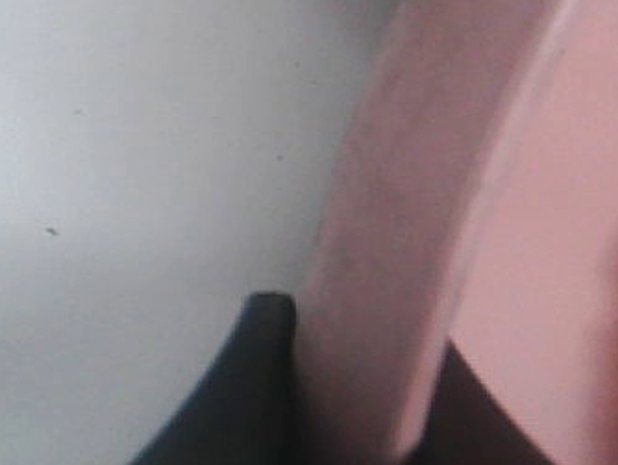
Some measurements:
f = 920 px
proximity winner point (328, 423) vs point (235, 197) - Point (328, 423)
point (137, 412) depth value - 0.215 metres
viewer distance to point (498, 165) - 0.074 metres
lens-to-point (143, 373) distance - 0.213 metres
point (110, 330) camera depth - 0.204 metres
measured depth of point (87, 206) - 0.192 metres
